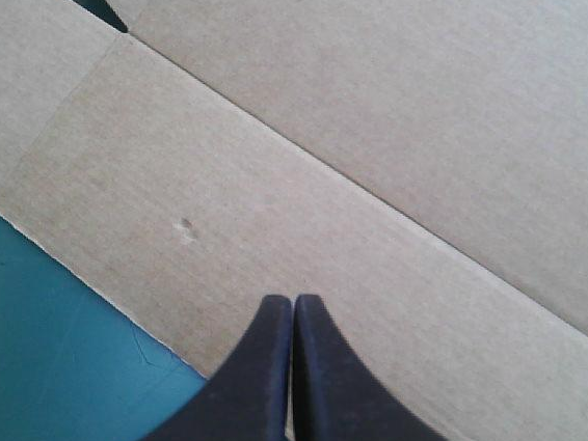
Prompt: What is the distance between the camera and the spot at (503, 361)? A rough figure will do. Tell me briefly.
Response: I'd estimate 0.22 metres.

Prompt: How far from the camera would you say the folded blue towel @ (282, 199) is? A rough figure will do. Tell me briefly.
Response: I can't answer that: there isn't a folded blue towel in the photo.

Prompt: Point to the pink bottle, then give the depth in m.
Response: I don't see any pink bottle in this image.

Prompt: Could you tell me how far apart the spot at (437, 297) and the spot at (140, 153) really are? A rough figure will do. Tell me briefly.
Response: Roughly 0.15 metres.

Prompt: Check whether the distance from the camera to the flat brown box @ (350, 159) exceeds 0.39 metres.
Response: nope

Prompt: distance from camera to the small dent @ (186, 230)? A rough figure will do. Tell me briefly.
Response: The depth is 0.23 metres.

